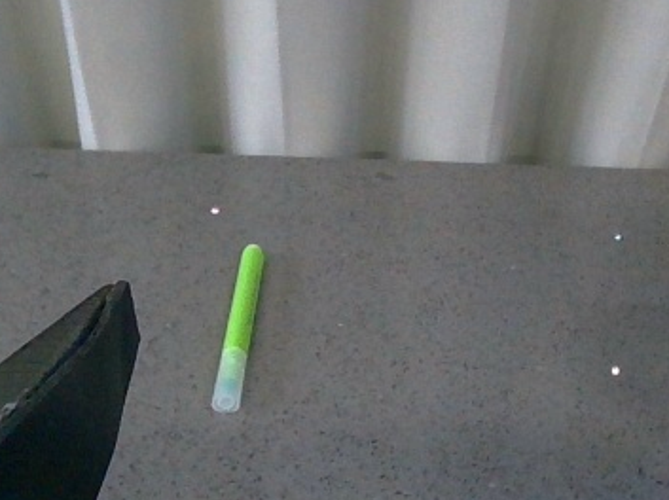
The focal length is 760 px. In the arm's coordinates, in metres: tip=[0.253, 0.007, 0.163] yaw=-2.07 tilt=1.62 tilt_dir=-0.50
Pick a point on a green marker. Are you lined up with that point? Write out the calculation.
Green marker: pixel (228, 387)
Where the gripper would land if lowered straight down: below the picture
Offset right in the picture ≈ -0.082 m
Offset up in the picture ≈ 0.248 m
Picture right, in the arm's axes = (cos(yaw), sin(yaw)) = (cos(-2.07), sin(-2.07)) = (-0.479, -0.878)
Picture up, in the arm's axes = (-sin(yaw), cos(yaw)) = (0.878, -0.479)
Move = offset right × picture right + offset up × picture up = -0.082 × (-0.479, -0.878) + 0.248 × (0.878, -0.479) = (0.257, -0.047) m
New position = tip + move = (0.253, 0.007) + (0.257, -0.047) = (0.510, -0.040) m
Length of the move = √(0.257² + (-0.047)²) = 0.261 m
Lined up (within 0.02 m)? 0.261 ≥ 0.02, so no
